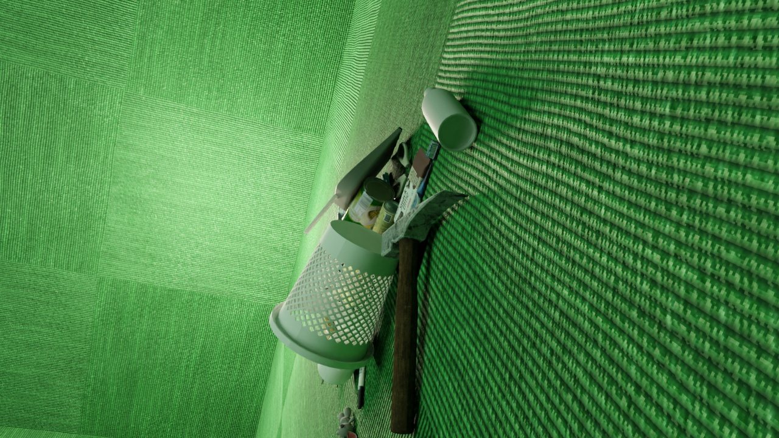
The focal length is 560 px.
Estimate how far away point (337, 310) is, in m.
1.161
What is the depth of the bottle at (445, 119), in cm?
79.7
